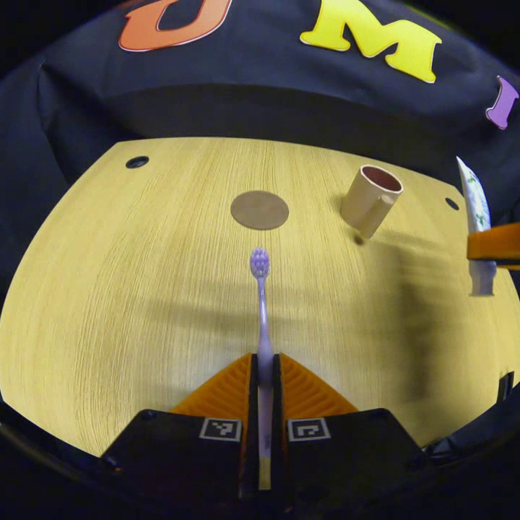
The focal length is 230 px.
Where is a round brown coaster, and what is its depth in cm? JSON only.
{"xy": [259, 209], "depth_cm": 34.7}
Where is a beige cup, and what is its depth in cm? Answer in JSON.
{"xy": [367, 198], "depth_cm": 29.7}
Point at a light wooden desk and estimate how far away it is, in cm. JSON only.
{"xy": [134, 288], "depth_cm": 24.8}
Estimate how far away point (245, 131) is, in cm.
48.6
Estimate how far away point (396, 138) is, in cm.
46.3
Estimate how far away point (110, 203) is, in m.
0.32
